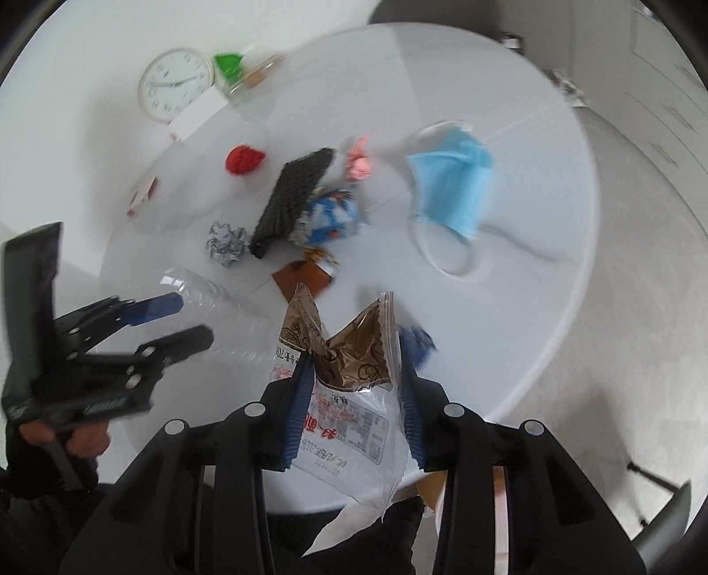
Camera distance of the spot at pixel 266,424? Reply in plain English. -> By my estimate, the spot at pixel 266,424 is 7.3 cm from the camera.
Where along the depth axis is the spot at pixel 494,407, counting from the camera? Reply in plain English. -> Looking through the camera, the spot at pixel 494,407 is about 18.1 cm away.
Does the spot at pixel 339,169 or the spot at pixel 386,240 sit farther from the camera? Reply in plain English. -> Given the spot at pixel 339,169 and the spot at pixel 386,240, the farther one from the lens is the spot at pixel 339,169.
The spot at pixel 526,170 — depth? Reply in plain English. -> The scene depth at the spot at pixel 526,170 is 23.4 cm.
